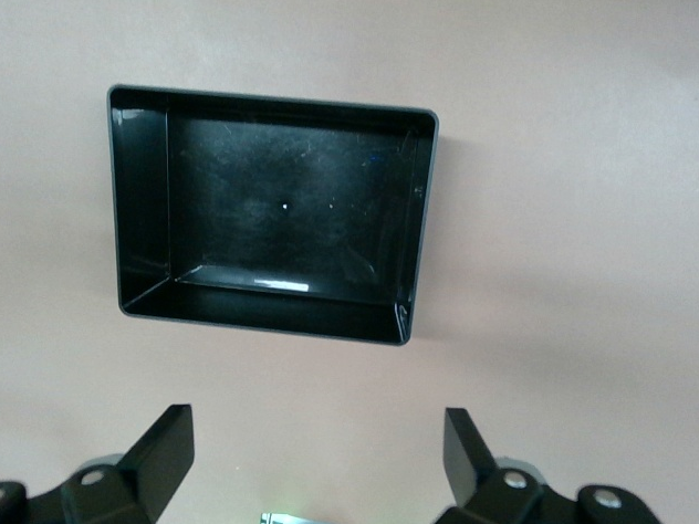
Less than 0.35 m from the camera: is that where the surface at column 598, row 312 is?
no
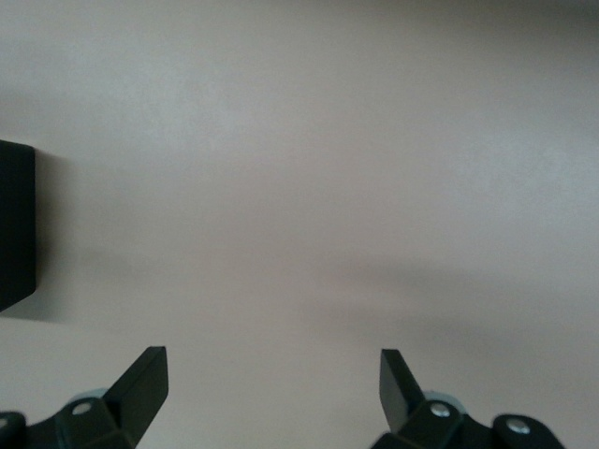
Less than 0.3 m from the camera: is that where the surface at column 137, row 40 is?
no
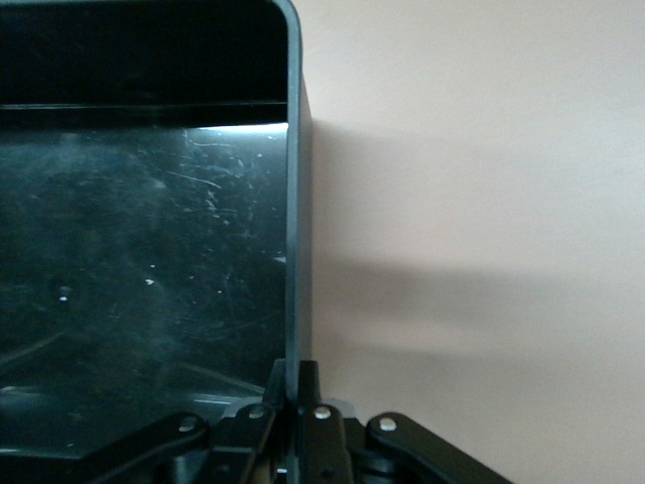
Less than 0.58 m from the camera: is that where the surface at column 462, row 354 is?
yes
